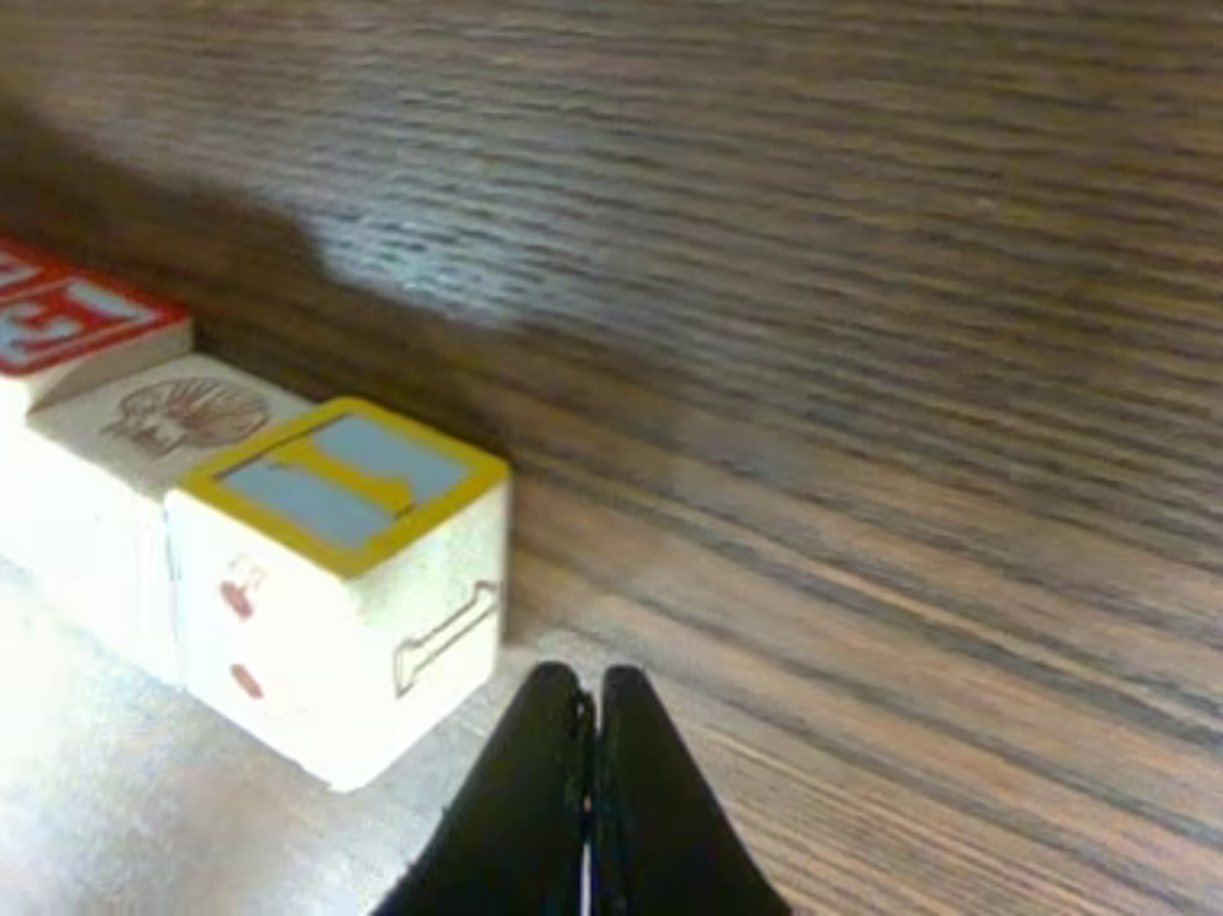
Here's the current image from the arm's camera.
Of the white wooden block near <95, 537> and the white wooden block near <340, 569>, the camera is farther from the white wooden block near <95, 537>.
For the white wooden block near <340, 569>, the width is 4.7 centimeters.
